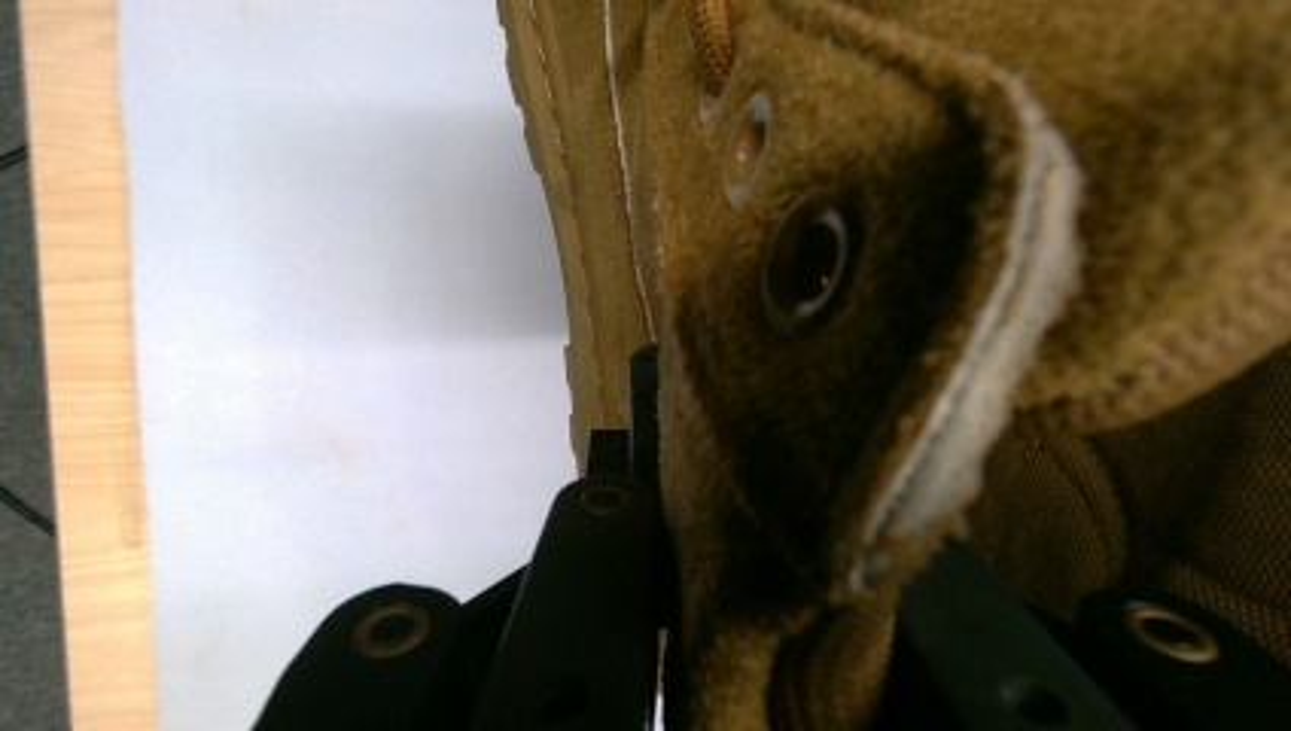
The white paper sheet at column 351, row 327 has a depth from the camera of 34.8 cm.
